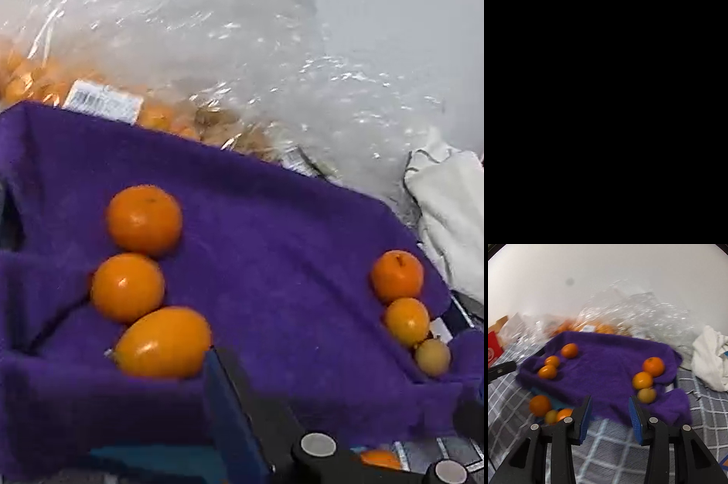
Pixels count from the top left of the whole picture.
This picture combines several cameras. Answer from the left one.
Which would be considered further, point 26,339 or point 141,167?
point 141,167

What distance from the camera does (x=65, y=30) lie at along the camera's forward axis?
13.58 inches

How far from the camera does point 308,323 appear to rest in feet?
0.95

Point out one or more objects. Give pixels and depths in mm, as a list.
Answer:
- purple towel (257, 253): 323 mm

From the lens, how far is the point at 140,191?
253 mm

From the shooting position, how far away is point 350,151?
49.5cm

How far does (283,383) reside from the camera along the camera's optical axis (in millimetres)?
238

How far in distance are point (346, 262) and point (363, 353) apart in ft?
0.33

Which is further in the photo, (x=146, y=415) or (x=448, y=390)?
(x=448, y=390)

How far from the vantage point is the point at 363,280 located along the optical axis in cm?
36.7

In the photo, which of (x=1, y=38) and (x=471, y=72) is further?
(x=471, y=72)

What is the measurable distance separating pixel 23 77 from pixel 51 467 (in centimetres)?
30.2

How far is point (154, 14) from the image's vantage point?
0.39 metres

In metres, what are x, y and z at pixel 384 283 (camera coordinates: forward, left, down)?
(0.347, -0.109, 0.031)

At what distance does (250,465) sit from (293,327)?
0.655 ft

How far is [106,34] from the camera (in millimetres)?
368

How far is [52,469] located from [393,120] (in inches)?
18.40

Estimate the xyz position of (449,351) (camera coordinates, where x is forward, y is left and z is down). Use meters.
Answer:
(0.305, -0.149, 0.073)
